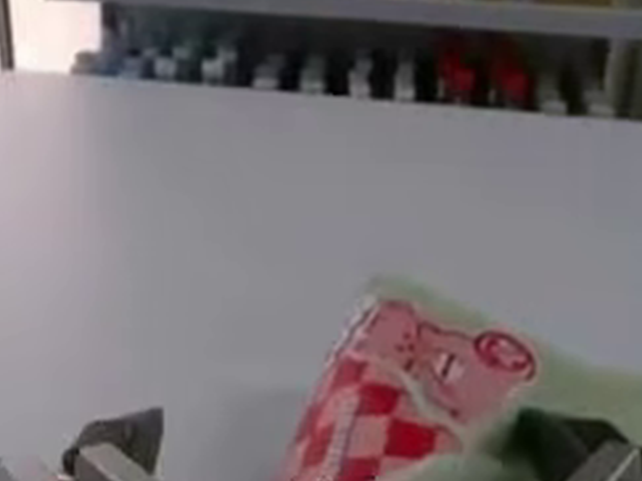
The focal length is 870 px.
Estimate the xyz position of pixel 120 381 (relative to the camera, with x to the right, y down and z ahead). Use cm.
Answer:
(-7.0, 4.9, 30.2)

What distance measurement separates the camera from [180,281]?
363 mm

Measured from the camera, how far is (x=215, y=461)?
0.270 metres

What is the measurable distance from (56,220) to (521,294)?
0.695 ft

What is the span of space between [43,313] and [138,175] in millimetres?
131

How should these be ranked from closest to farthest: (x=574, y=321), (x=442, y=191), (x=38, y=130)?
(x=574, y=321) < (x=442, y=191) < (x=38, y=130)

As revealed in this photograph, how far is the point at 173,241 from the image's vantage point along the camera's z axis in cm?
39.2

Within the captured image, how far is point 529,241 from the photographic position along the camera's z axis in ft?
1.346

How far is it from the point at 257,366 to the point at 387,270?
0.088 m

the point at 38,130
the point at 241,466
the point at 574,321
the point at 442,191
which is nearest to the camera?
the point at 241,466

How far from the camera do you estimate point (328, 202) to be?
0.437 metres

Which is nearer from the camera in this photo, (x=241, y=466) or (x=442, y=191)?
(x=241, y=466)

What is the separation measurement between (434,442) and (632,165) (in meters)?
0.324

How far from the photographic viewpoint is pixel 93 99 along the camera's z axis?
0.548 m

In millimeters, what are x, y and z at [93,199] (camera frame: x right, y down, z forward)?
(-112, -20, 423)

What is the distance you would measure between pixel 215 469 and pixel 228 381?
0.043m

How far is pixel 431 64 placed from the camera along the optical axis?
1414 millimetres

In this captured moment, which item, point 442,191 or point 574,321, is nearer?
point 574,321

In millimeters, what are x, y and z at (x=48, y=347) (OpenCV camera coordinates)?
(-100, 39, 317)

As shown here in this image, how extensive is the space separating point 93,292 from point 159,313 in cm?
3.2

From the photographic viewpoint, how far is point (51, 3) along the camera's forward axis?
5.900 feet

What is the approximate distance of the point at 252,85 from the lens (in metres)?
1.320
